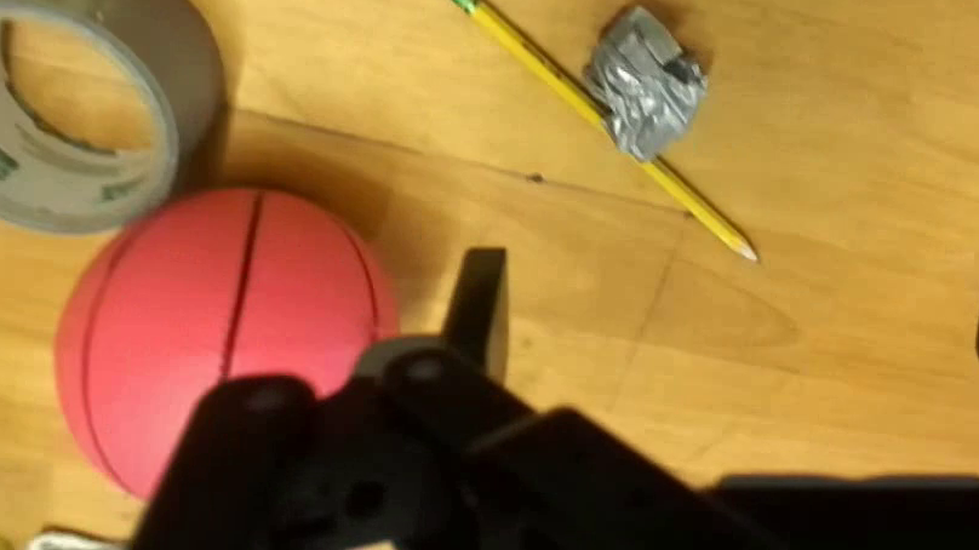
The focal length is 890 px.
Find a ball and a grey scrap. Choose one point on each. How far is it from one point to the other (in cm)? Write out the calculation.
Ball: pixel (234, 290), depth: about 29.3 cm
Grey scrap: pixel (643, 75), depth: about 31.9 cm
Difference in the image plane: about 15.5 cm
Depth difference = 31.9 - 29.3 = 2.6 cm
Total distance = sqrt(difference in the image plane^2 + depth difference^2) = sqrt(15.5^2 + 2.6^2) = 15.7 cm
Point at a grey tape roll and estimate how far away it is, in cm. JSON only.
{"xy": [57, 184], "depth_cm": 33.7}
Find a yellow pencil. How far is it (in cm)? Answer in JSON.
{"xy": [487, 17], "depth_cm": 32.3}
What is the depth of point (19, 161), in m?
0.333
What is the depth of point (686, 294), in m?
0.399
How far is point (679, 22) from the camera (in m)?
0.331
